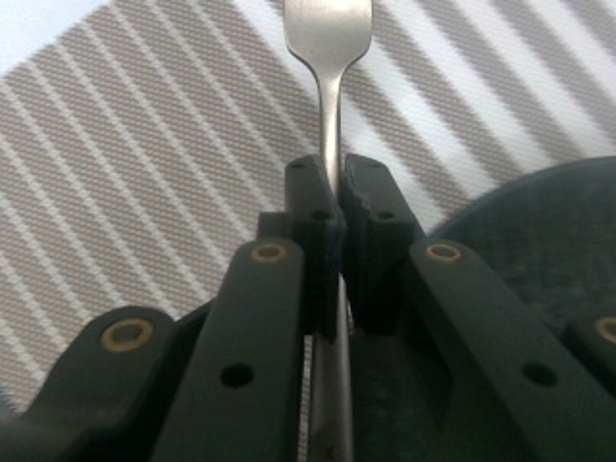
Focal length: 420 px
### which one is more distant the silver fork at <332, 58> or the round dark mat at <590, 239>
the round dark mat

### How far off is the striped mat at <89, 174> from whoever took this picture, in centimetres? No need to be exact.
15cm

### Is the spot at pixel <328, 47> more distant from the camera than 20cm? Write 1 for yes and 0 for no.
0

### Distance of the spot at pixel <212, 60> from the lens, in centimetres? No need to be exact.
15cm

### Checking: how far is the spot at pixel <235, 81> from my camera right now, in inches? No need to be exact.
6in

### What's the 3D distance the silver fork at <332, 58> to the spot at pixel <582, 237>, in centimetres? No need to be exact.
10cm

